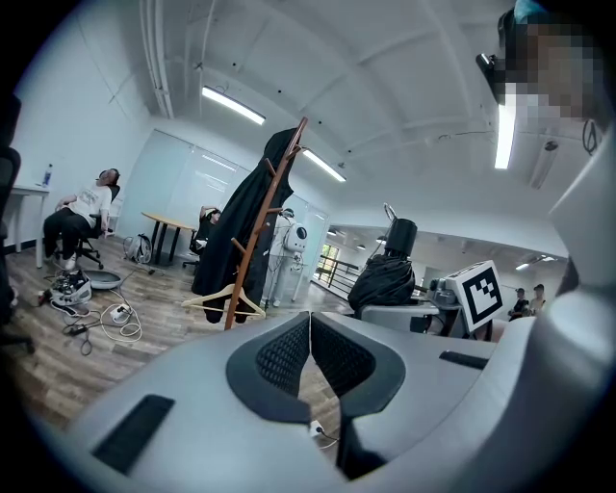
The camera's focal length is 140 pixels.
- Estimate how far the black coat near [241, 232] lies from pixel [333, 144] in the physical scene. Measure in centimeters. No need to be exact. Don't use digits.
- Three hundred eighty-four centimetres
- Pick the nearer of pixel [358, 288] and pixel [333, 321].
- Pixel [333, 321]
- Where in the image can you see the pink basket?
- No pink basket in this image
- Does pixel [210, 177] fall at a range of less than 630 centimetres from the camera?
- Yes
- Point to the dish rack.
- Can't see any dish rack
